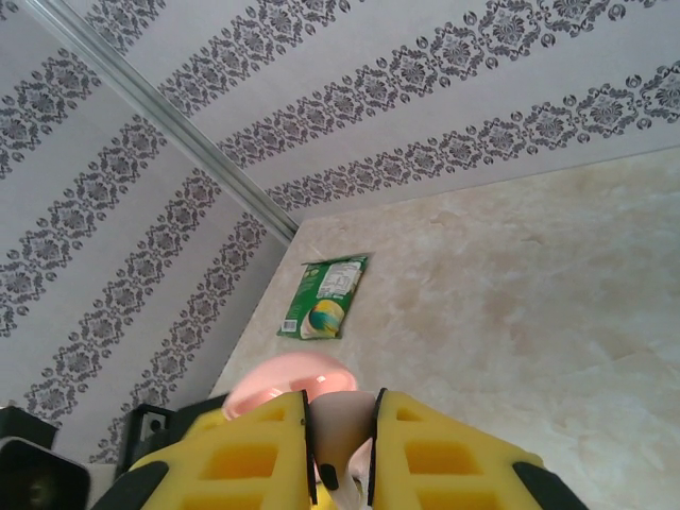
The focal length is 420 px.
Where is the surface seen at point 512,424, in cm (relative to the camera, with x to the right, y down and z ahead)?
(16.3, 15.6, 39.3)

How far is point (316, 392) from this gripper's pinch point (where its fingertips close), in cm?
4.8

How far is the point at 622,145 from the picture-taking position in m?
0.483

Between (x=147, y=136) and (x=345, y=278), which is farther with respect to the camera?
(x=147, y=136)

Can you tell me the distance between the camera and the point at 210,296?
2.663 ft

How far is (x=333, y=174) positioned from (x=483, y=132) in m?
0.282

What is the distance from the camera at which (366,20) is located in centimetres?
48.3

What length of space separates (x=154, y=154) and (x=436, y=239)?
1.706 ft

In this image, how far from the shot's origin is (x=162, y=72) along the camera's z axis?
27.33 inches

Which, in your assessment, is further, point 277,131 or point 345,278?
point 277,131

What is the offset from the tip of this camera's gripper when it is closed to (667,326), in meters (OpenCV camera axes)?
(0.285, 0.023, 0.268)

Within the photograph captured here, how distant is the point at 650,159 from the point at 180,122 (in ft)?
2.381

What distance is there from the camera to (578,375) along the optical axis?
0.383 meters

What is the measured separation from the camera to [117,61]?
2.287 ft

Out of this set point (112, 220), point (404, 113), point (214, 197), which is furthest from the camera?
point (214, 197)

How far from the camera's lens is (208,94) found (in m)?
0.693

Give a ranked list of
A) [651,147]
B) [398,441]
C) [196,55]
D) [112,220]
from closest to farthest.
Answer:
1. [398,441]
2. [651,147]
3. [196,55]
4. [112,220]

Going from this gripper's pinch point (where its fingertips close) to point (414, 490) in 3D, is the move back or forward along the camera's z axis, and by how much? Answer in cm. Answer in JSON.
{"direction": "back", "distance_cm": 3.7}

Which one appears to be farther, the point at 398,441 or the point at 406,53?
the point at 406,53

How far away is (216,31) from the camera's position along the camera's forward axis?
0.580 metres

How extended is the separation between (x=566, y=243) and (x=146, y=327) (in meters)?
0.658

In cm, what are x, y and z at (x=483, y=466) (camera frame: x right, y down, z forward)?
(2.2, 3.1, 6.3)

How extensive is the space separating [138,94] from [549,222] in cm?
68.9

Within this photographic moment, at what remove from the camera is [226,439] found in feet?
0.231

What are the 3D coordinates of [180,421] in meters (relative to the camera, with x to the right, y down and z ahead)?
(-0.066, 0.067, 0.171)

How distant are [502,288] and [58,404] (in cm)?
65.5

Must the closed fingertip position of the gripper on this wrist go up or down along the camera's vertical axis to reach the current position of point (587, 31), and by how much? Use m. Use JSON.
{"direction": "up", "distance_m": 0.258}
